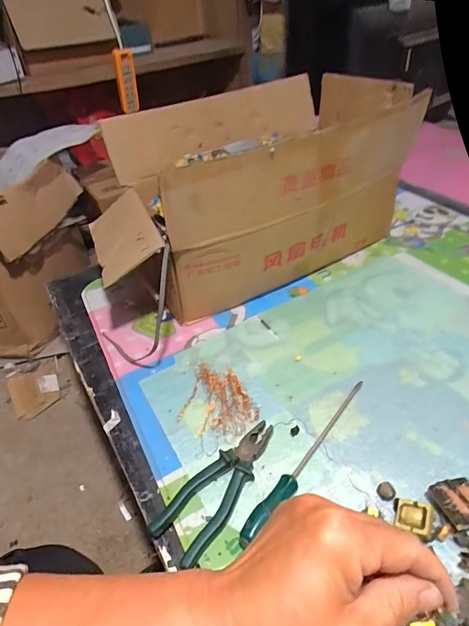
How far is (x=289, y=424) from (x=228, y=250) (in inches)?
11.70

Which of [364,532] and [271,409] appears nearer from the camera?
[364,532]

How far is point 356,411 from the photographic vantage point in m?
0.561

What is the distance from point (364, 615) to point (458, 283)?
719 millimetres

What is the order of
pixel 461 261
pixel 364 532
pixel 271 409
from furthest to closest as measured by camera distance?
pixel 461 261 → pixel 271 409 → pixel 364 532

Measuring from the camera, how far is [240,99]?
37.04 inches

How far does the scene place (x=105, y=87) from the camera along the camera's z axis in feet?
4.284

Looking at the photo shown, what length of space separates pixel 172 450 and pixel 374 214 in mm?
615

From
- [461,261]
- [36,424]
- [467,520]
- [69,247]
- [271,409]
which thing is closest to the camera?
[467,520]

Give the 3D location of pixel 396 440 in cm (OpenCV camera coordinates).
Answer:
(22.0, 17.3, 51.8)

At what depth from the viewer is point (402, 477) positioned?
47.9cm

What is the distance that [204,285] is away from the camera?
2.259ft

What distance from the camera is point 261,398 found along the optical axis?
589 mm

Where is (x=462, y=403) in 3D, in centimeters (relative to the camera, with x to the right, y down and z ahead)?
(32.9, 13.0, 55.2)

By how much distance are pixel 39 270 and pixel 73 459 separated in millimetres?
490

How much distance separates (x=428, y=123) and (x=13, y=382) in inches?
74.83

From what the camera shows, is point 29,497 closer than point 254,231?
No

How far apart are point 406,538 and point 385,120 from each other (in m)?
0.656

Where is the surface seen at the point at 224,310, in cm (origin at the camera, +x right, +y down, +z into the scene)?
(-2.0, -0.5, 76.4)

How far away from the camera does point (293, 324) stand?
71.8cm

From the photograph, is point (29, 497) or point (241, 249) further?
point (29, 497)

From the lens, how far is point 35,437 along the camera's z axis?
923mm

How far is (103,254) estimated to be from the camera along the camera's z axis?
27.49 inches
